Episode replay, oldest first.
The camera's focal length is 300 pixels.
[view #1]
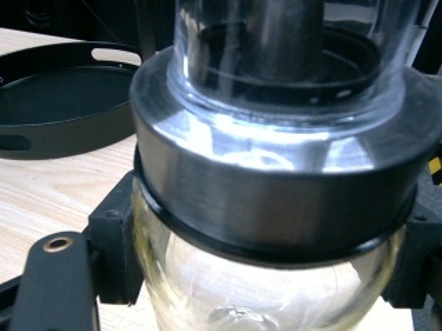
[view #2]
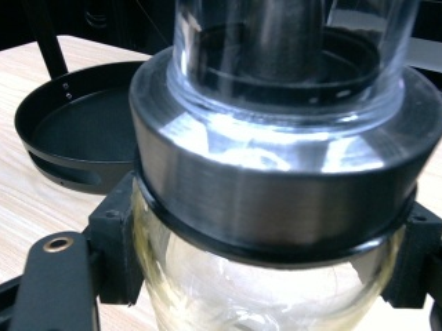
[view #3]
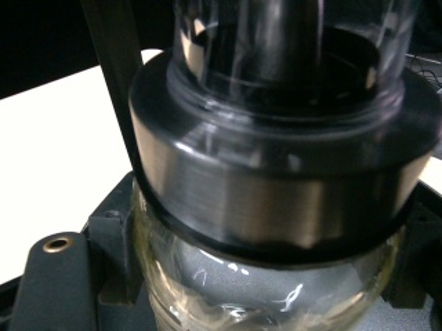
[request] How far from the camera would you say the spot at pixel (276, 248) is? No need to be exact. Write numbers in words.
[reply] Two inches.
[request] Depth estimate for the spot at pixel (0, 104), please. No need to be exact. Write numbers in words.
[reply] Fourteen inches.
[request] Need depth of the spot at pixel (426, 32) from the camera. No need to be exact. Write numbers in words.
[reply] Sixty-five inches.
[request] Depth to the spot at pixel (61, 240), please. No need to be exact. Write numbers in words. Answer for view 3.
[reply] Three inches.
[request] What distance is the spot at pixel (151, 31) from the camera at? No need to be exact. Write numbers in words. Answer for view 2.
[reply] Seventy inches.
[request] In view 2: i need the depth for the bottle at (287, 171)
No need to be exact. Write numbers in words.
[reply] Two inches.
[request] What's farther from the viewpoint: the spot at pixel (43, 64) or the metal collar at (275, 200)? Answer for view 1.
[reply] The spot at pixel (43, 64).
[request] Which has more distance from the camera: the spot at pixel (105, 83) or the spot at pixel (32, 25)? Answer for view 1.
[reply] The spot at pixel (32, 25).
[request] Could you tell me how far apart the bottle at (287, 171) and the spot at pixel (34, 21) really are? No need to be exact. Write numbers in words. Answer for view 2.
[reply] Sixteen inches.
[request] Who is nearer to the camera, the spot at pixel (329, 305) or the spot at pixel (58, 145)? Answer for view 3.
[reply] The spot at pixel (329, 305).
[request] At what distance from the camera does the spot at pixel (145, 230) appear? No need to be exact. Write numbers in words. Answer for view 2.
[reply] Three inches.
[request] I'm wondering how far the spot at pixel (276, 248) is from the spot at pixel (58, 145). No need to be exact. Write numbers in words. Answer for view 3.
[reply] Twelve inches.
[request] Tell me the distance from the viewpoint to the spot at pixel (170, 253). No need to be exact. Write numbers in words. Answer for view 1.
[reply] Three inches.
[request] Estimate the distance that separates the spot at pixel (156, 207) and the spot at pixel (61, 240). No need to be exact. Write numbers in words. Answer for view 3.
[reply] One inch.
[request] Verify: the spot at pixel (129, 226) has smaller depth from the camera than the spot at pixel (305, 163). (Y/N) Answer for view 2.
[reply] N.
